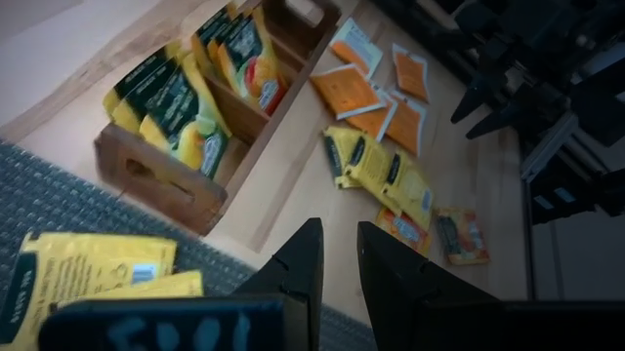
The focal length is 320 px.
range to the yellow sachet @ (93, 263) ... 178 mm
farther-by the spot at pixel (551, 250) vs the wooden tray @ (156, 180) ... 1927 mm
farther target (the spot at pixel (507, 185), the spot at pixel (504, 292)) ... The spot at pixel (507, 185)
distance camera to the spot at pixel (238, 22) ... 235 mm
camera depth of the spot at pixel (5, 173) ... 179 mm
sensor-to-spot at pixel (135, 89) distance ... 167 mm
